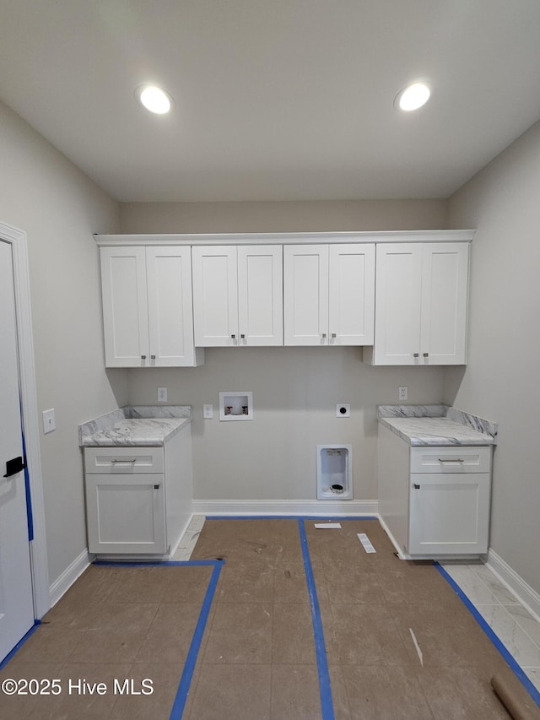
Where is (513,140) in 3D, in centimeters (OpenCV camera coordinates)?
(154, -138, 180)

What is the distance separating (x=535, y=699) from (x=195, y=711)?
1.50 m

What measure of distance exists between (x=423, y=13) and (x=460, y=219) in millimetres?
1602

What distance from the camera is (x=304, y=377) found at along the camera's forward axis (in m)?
2.60

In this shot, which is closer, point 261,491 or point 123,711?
point 123,711

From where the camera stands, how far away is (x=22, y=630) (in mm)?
1534

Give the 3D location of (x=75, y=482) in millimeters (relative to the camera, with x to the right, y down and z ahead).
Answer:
(-1335, 840, 1956)

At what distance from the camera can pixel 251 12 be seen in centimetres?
108

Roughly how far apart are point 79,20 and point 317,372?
238cm

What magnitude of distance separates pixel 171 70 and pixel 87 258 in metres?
1.34

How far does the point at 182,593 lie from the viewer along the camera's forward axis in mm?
1797

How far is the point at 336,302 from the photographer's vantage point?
2.27 meters

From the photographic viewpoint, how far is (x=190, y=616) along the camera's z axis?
5.38 ft

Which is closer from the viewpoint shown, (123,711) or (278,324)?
(123,711)

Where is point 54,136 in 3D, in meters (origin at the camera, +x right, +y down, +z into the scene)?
(-1.30, -1.35, 1.72)

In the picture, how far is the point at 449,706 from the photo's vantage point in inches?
48.6

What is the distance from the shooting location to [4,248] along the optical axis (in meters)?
1.46

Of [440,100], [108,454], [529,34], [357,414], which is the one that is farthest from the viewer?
[357,414]

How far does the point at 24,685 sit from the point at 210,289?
2367 millimetres

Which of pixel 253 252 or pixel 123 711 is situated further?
pixel 253 252

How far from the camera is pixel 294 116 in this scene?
158 cm

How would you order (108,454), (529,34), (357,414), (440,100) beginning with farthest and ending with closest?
(357,414) > (108,454) > (440,100) > (529,34)

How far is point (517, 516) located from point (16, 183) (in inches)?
138
